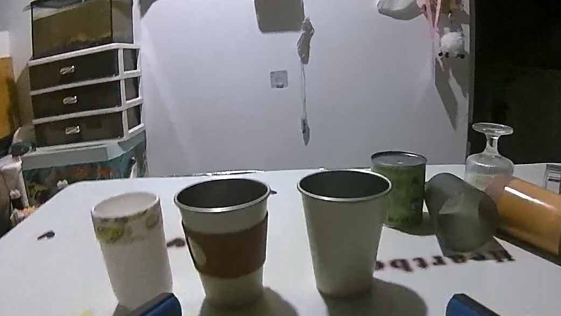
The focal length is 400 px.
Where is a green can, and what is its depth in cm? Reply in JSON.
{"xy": [405, 168], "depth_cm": 46.9}
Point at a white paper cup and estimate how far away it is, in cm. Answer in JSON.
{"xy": [127, 222], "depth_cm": 29.5}
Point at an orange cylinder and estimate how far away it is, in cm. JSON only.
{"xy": [539, 217], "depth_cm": 39.7}
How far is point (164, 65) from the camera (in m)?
1.180
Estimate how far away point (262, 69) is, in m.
1.209
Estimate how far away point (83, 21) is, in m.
0.942
